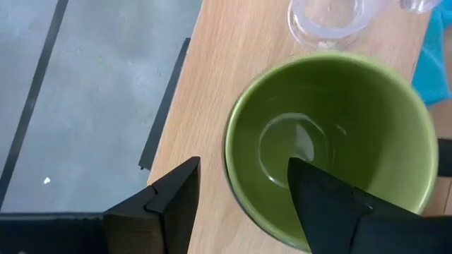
<question>distance left right from fingers to the blue cloth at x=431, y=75?</question>
<answer>Right: 0.251 m</answer>
<question>What is the depth gap between the gripper fingertips and the blue cloth, along the approach direction only?</question>
<answer>Approximately 0.201 m</answer>
